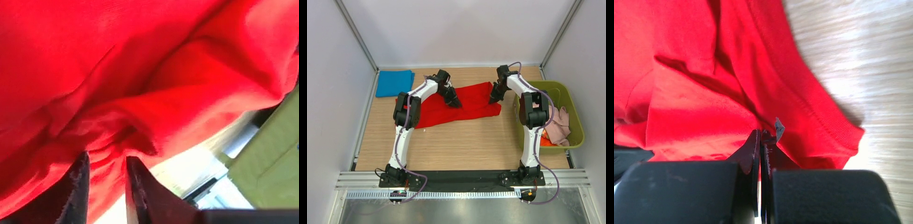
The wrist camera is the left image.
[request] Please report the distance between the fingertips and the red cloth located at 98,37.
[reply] Estimated at 6.0 centimetres.
